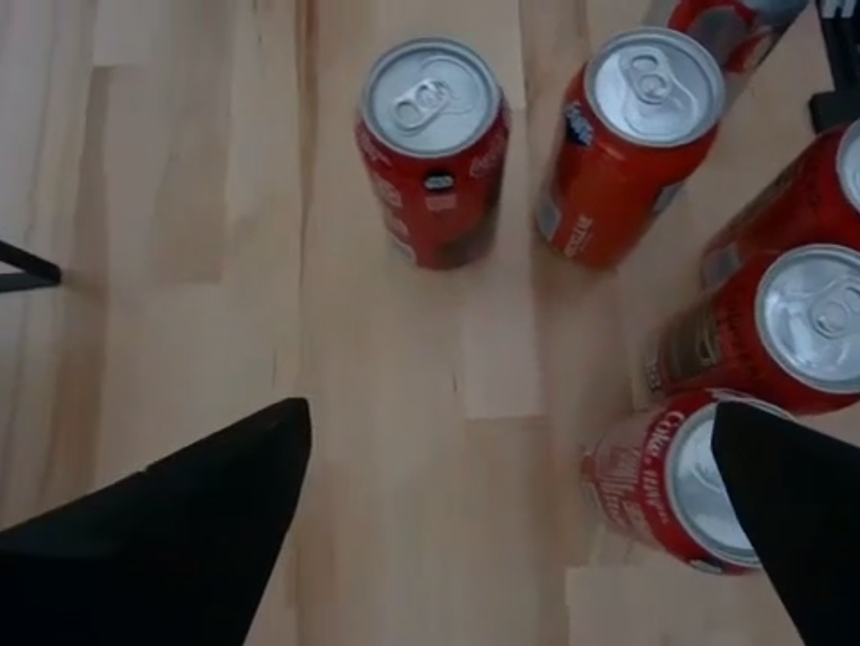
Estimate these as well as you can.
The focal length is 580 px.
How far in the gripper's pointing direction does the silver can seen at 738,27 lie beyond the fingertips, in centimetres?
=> 19.1
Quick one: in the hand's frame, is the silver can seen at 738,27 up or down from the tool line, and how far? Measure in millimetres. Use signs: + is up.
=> 94
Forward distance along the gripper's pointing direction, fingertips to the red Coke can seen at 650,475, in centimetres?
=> 7.5
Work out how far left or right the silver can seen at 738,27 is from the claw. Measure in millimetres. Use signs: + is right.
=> 111
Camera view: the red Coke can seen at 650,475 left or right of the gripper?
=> right
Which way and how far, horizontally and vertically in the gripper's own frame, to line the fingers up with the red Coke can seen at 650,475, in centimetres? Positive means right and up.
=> (5.4, -6.1)
